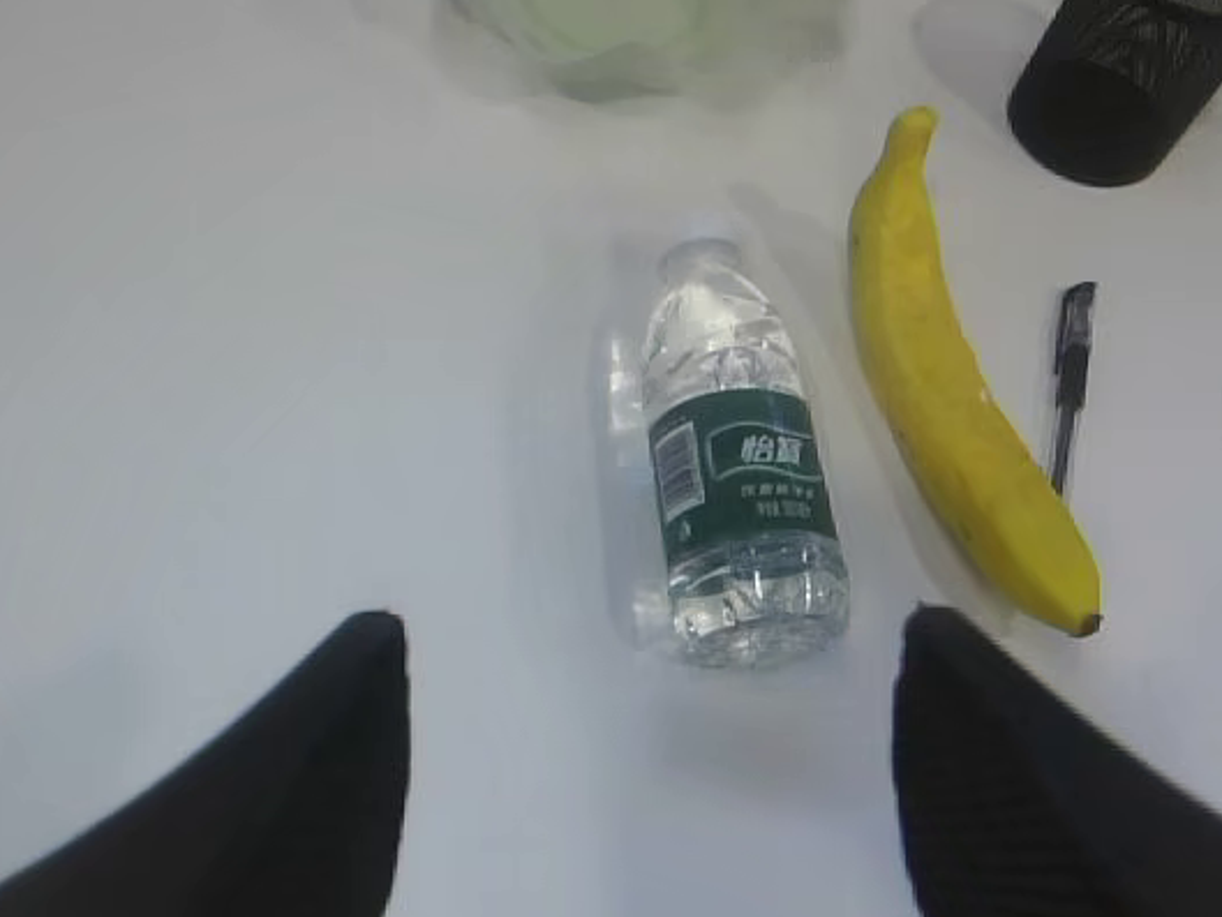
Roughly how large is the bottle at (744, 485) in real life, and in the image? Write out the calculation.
Physical span ≈ 16.0 cm
Edge pixels: (733, 246), (753, 666)
Apparent span = √((753 − 733)² + (666 − 246)²) = 420 px
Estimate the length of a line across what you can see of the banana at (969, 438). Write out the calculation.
Physical span ≈ 17.4 cm
Edge pixels: (875, 171), (1031, 613)
Apparent span = √((1031 − 875)² + (613 − 171)²) = 469 px
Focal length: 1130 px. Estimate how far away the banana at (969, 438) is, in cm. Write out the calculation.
Distance from the camera = focal length × physical span ÷ apparent span = 1130 × 17.4 ÷ 469 = 41.9 cm
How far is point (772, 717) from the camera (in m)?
0.390
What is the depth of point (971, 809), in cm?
9.7
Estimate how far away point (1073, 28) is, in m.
0.505
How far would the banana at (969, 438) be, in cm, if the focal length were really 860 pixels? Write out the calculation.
Distance from the camera = focal length × physical span ÷ apparent span = 860 × 17.4 ÷ 469 = 31.9 cm
